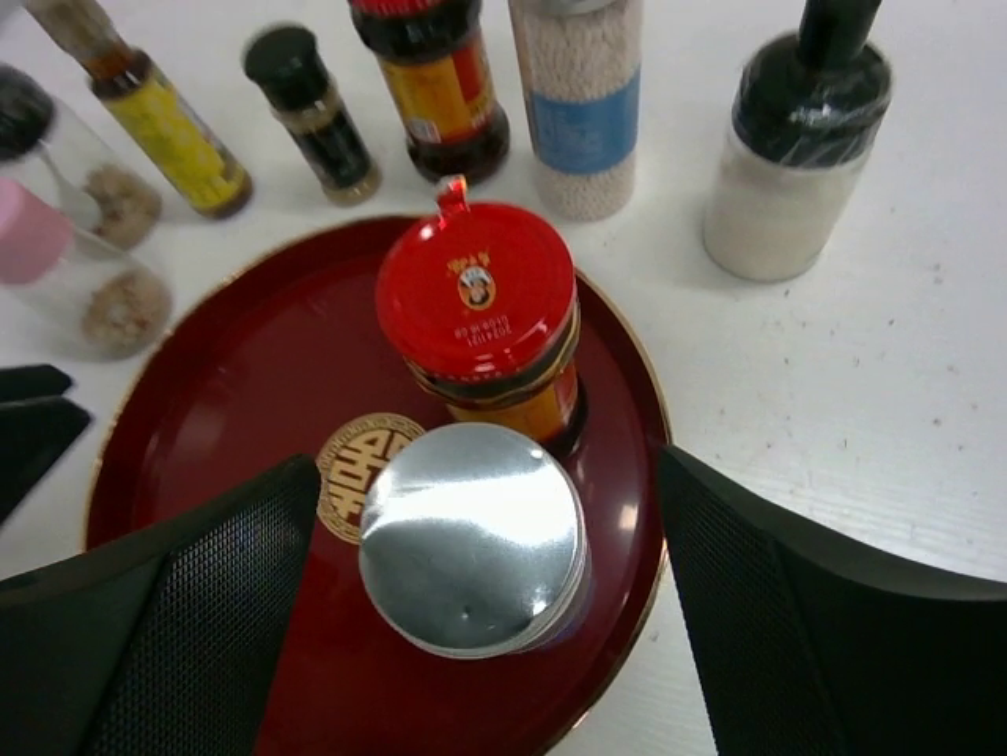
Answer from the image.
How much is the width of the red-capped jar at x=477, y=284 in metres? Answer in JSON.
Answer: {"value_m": 0.073}
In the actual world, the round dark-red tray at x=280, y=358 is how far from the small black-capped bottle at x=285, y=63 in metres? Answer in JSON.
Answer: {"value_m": 0.158}
